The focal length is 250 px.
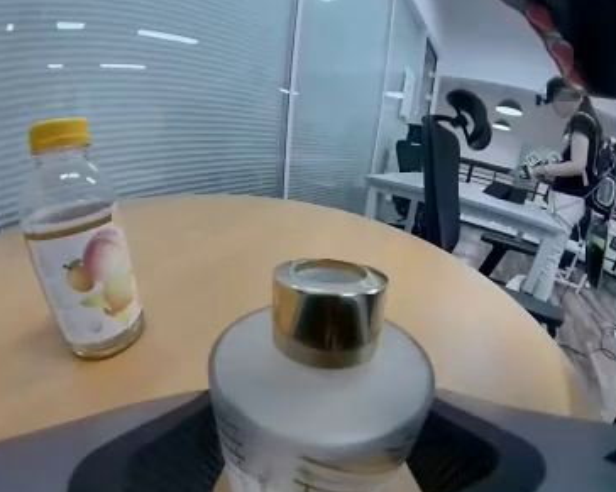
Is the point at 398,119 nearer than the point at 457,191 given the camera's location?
No

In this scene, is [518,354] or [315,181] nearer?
[518,354]

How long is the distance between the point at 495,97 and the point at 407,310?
4863mm

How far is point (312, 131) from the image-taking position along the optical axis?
4.196 ft

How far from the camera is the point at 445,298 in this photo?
11.01 inches

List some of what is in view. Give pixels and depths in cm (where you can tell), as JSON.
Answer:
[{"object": "polished gold metallic cap", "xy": [330, 306], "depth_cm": 5.1}, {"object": "yellow plastic lid", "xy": [61, 137]}, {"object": "juice bottle", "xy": [82, 257], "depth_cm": 13.3}, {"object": "frosted container", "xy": [320, 426], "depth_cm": 4.6}]

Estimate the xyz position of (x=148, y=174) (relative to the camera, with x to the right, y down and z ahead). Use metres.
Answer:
(-0.485, -0.223, 0.703)

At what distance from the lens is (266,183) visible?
114.5cm

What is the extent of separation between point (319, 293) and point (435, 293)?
28.7 centimetres

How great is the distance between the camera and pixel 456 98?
64.4 centimetres

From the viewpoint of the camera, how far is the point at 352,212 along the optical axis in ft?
6.491

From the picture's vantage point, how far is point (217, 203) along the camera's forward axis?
617 millimetres

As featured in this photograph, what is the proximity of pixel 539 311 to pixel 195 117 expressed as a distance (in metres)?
1.117

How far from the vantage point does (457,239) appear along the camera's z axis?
0.924m

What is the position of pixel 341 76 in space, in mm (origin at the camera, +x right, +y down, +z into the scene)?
(183, -976, 1334)

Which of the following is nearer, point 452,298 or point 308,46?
point 452,298

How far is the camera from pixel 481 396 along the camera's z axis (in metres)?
0.149

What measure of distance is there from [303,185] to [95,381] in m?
1.298
